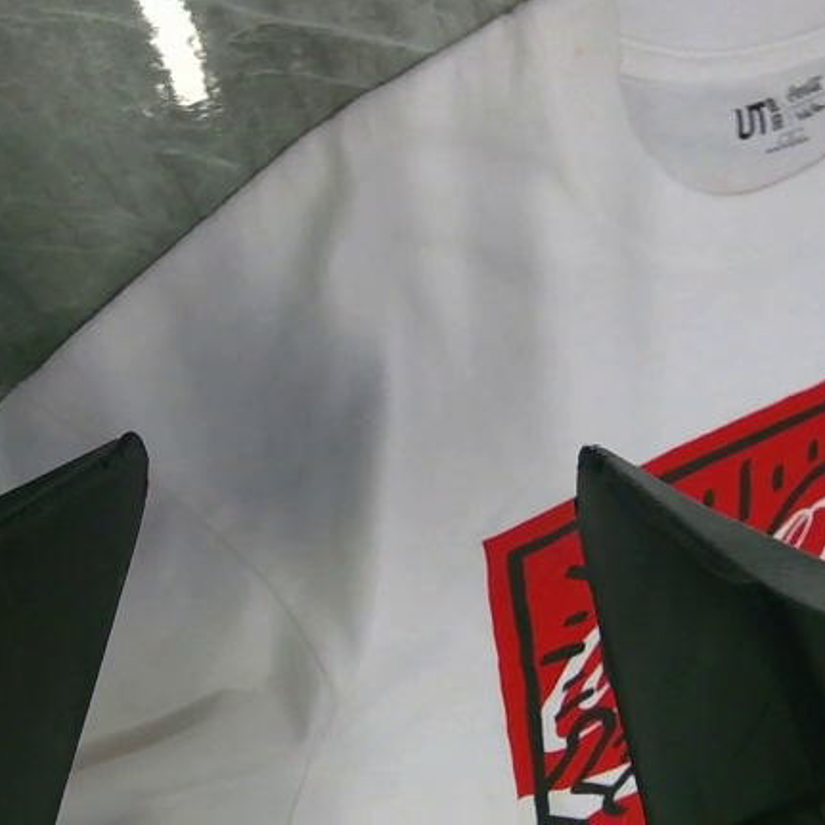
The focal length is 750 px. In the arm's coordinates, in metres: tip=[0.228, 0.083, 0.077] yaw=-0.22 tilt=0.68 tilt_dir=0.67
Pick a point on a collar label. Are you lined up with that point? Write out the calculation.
Collar label: at (774, 115)
Where the gripper would land if lowered vertically: (258, 356)
Gap right in the image ≈ 0.179 m
Gap up in the image ≈ 0.061 m
Image right, in the arm's axes = (cos(yaw), sin(yaw)) = (cos(-0.22), sin(-0.22)) = (0.976, -0.218)
Image up, in the arm's axes = (-sin(yaw), cos(yaw)) = (0.218, 0.976)
Move = gap right × image right + gap up × image up = 0.179 × (0.976, -0.218) + 0.061 × (0.218, 0.976) = (0.188, 0.021) m
New position = tip + move = (0.228, 0.083) + (0.188, 0.021) = (0.416, 0.104) m
Distance to move = √(0.188² + 0.021²) = 0.189 m
Lined up (within 0.02 m)? 0.189 ≥ 0.02, so no
